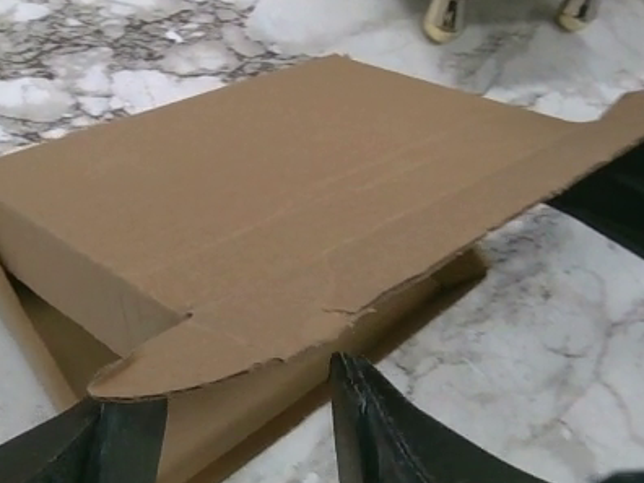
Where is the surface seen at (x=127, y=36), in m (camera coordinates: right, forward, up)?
(-0.096, 0.314, 0.100)

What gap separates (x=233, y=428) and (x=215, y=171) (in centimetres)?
11.6

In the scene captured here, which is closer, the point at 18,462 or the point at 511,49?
the point at 18,462

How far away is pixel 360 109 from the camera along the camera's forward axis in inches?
9.86

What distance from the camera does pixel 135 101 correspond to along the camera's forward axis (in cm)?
30.2

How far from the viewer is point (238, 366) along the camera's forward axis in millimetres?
114

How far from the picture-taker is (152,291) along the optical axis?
14.1 centimetres

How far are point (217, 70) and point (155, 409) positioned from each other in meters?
0.235

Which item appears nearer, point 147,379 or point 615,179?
point 147,379

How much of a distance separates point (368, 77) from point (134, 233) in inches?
6.24

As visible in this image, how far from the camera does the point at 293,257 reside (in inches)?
6.04

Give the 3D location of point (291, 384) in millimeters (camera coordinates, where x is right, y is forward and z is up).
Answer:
(-13, 277, -63)

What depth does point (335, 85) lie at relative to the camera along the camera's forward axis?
10.82 inches

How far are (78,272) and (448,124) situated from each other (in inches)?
5.61

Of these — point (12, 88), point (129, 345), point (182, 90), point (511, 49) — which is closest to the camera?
point (129, 345)

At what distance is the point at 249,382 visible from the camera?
26.7cm

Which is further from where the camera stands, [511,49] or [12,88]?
[511,49]

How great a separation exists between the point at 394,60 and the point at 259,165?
8.32 inches

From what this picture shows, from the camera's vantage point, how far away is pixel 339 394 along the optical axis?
134 millimetres

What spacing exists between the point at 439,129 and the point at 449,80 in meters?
0.180

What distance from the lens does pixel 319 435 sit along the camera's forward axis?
0.278 metres

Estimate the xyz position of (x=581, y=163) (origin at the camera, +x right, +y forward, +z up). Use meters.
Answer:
(0.080, 0.205, 0.024)

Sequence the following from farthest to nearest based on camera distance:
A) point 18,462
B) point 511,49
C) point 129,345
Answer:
point 511,49 > point 129,345 > point 18,462
